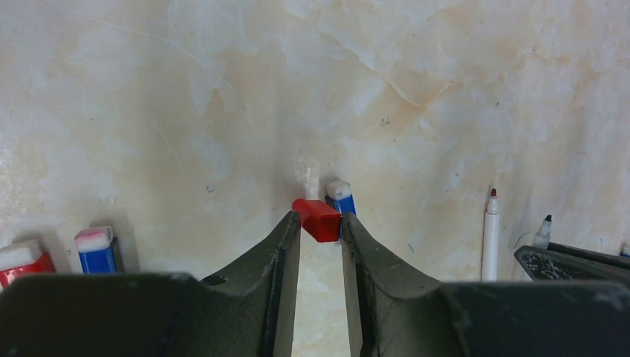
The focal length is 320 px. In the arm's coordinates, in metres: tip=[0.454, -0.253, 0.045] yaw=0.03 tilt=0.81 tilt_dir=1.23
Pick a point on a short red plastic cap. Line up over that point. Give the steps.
Short red plastic cap: pixel (320, 217)
Where the gripper would land: (320, 220)
Gap right in the image ≈ -0.003 m
Gap up in the image ≈ 0.003 m
Image right, in the arm's axes = (cos(yaw), sin(yaw)) = (cos(0.03), sin(0.03)) = (1.000, 0.030)
Image up, in the arm's axes = (-sin(yaw), cos(yaw)) = (-0.030, 1.000)
Move = gap right × image right + gap up × image up = -0.003 × (1.000, 0.030) + 0.003 × (-0.030, 1.000) = (-0.003, 0.003) m
Target = tip + move = (0.454, -0.253) + (-0.003, 0.003) = (0.451, -0.250) m
Distance to move = √((-0.003)² + 0.003²) = 0.004 m
Already lined up (within 0.02 m)? 0.004 < 0.02, so yes
